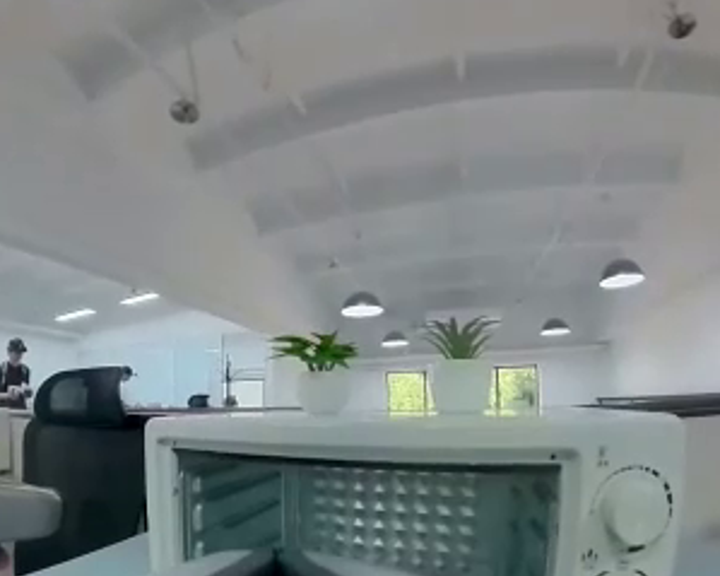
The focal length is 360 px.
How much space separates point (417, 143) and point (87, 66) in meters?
2.931

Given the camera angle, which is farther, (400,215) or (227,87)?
(400,215)

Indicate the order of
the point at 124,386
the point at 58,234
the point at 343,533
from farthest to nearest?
the point at 58,234
the point at 124,386
the point at 343,533

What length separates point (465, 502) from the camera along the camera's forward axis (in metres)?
0.412

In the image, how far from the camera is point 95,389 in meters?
0.820

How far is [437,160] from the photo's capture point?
3.821 meters

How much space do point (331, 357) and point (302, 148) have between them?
3590 mm

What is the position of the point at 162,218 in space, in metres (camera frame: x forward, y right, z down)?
(3.230, -1.851, -0.746)

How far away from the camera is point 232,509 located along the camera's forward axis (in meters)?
0.336

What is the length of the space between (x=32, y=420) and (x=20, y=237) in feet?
6.224

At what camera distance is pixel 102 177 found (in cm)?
260.1

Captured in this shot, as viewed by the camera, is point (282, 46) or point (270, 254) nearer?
point (282, 46)

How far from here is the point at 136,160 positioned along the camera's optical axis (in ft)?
9.686

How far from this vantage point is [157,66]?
7.120ft

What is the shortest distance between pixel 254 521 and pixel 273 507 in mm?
51

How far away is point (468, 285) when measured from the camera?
5416 mm

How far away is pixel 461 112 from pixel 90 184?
127.44 inches

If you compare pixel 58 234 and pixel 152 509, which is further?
pixel 58 234

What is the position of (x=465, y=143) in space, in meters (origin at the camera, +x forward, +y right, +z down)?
(3.650, 1.050, -1.428)

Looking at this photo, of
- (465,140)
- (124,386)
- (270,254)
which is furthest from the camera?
(270,254)

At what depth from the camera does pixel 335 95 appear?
3.188 meters

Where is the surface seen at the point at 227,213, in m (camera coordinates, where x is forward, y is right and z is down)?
(4.162, -1.517, -0.924)

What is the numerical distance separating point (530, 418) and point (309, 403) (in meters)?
0.223
